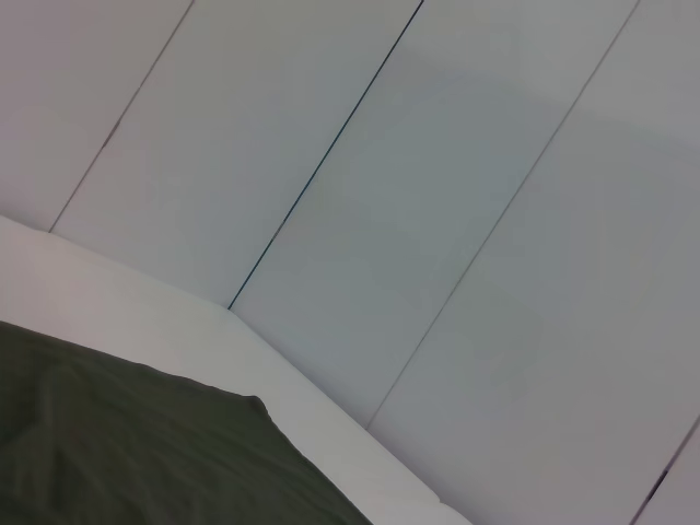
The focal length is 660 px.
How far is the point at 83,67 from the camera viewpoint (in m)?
0.952

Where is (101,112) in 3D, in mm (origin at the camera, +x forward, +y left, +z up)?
(996, 358, 230)

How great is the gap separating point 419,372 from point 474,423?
0.403ft

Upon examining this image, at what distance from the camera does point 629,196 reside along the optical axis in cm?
97.6

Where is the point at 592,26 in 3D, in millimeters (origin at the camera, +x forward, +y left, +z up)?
(1098, -406, 393)

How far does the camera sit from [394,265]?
1.161m

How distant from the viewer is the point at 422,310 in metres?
1.103

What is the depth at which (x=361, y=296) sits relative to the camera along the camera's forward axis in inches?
46.37

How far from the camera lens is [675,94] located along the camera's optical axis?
0.987 m

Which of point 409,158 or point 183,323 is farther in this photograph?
point 409,158

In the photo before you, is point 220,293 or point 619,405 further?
point 220,293

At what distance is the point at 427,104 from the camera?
1.226 metres

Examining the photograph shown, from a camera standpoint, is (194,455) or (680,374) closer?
(194,455)

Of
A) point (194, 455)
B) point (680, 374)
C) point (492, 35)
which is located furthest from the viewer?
point (492, 35)

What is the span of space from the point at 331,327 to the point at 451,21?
61.2 centimetres

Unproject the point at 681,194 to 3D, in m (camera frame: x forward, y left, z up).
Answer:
(0.937, -0.471, 0.102)

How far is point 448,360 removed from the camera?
1.051m

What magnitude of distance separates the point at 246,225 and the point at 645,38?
0.743m

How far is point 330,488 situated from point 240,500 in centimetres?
16.1

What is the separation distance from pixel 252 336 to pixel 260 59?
1.586 ft

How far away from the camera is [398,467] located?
3.149 ft

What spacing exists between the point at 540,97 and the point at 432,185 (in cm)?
22.5

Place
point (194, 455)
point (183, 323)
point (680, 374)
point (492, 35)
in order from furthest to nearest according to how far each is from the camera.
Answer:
point (492, 35)
point (183, 323)
point (680, 374)
point (194, 455)
